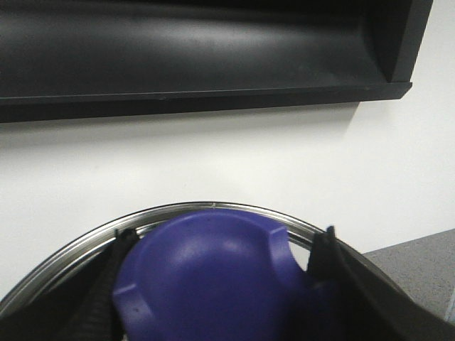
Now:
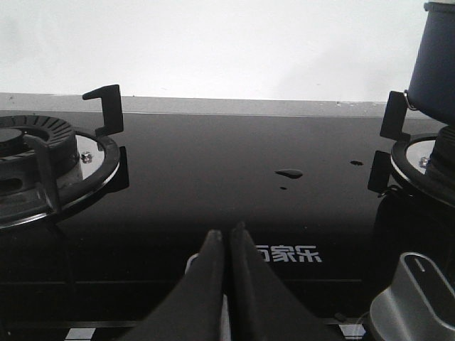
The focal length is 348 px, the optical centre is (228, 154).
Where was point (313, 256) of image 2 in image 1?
out of view
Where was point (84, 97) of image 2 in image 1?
out of view
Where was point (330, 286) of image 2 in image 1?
out of view
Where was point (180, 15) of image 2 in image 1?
out of view
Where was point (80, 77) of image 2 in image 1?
out of view
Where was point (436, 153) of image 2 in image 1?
out of view
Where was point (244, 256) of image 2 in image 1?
on the gripper
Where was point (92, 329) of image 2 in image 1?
out of view
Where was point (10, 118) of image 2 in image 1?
out of view
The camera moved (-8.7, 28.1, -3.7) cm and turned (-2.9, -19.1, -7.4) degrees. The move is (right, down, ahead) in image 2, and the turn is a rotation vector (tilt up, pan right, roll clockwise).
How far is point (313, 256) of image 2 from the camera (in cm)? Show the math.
Match in image 1: out of view, so can't triangulate
Depth: about 22.3 cm
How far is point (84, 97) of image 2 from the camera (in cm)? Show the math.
Match in image 1: out of view, so can't triangulate
Depth: about 33.2 cm
